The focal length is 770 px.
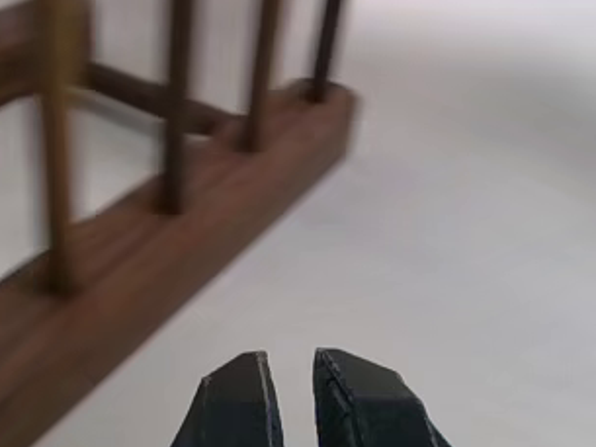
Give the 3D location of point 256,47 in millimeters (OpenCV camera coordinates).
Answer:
(-10, -42, 192)

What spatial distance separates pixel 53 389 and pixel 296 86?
0.417ft

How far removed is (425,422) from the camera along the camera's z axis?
77 millimetres

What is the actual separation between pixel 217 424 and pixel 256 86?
0.434ft

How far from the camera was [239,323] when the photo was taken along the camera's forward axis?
0.589ft

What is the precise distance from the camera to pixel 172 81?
161 mm

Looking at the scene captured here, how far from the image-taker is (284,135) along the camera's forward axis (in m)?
0.216

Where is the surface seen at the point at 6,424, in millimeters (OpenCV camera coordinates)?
(-54, 37, 135)

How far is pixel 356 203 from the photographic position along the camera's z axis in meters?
0.227

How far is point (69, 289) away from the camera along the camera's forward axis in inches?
5.98

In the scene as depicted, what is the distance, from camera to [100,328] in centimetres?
15.5

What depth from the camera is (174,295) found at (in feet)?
0.578

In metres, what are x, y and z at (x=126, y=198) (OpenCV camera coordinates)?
(-0.041, -0.006, 0.181)

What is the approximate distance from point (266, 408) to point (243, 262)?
4.73 inches

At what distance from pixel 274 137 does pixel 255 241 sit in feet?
0.098

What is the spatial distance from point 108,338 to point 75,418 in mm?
18

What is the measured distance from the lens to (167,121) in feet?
0.548
